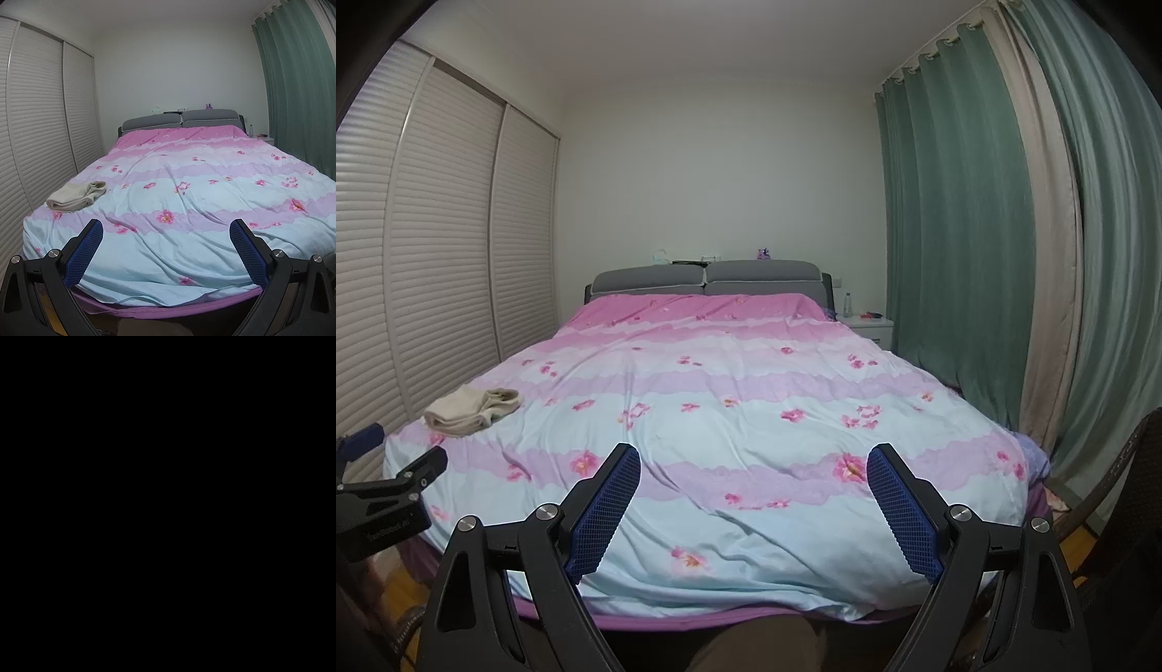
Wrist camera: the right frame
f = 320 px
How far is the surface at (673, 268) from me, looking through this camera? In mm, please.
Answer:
2228 mm
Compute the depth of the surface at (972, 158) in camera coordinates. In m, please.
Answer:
1.250 m
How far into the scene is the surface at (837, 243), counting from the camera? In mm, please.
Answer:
2457 mm
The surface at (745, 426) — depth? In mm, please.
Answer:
709 mm
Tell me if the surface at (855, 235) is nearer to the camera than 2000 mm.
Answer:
No
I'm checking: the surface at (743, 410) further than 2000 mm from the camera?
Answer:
No
